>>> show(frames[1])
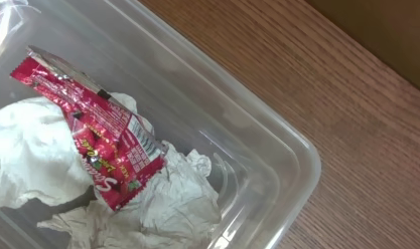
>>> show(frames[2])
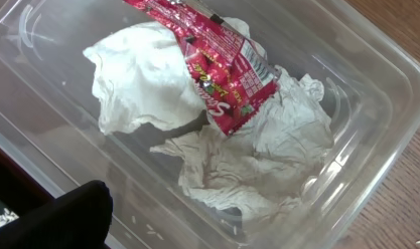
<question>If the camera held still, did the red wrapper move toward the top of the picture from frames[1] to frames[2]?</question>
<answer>yes</answer>
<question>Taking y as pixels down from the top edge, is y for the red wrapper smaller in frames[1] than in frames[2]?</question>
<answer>no</answer>
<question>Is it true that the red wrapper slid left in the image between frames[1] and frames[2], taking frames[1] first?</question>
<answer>no</answer>
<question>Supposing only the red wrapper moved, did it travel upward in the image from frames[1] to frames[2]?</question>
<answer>yes</answer>
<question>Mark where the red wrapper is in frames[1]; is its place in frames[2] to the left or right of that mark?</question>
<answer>right</answer>
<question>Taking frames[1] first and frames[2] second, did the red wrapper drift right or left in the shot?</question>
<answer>right</answer>
